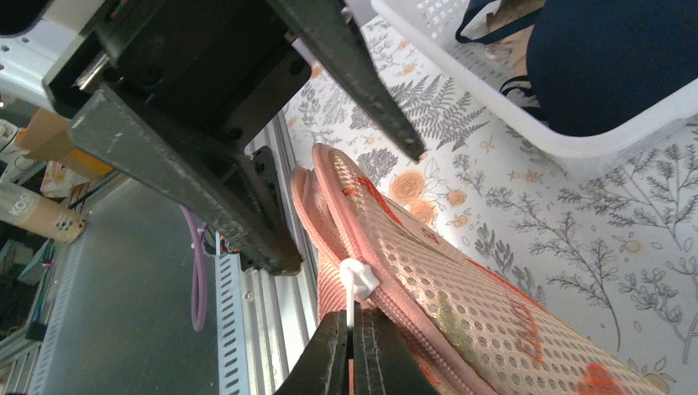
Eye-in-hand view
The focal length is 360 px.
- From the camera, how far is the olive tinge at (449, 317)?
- 0.082 m.
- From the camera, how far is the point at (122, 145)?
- 0.106 m.
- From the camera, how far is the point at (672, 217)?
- 0.261 m.
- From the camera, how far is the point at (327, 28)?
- 0.097 m.
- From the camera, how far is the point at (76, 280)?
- 0.662 m.
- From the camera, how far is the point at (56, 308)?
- 0.644 m.
